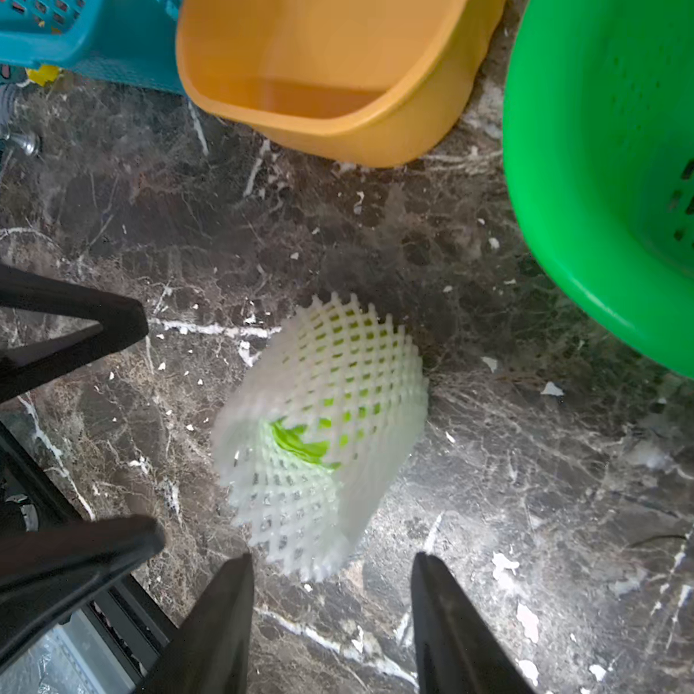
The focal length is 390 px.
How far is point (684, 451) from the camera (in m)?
0.15
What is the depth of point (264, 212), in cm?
26.4
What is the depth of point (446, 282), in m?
0.20
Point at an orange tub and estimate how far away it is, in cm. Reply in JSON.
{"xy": [348, 78], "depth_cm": 22.9}
